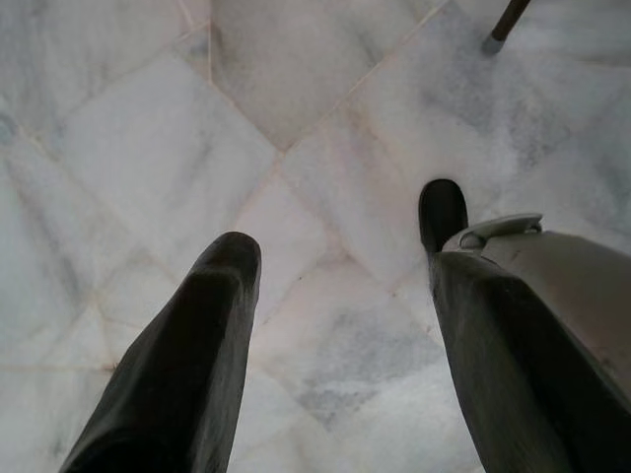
Operator: Which one is closer up, the surface at (563, 326) or the surface at (588, 134)?
Robot: the surface at (563, 326)
Operator: Could you estimate how far the surface at (455, 449) is from the camera? In mm, please.
Robot: 658 mm
Operator: what's the real distance the surface at (37, 142) to the surface at (152, 232)
In mm, please.
Robot: 262 mm
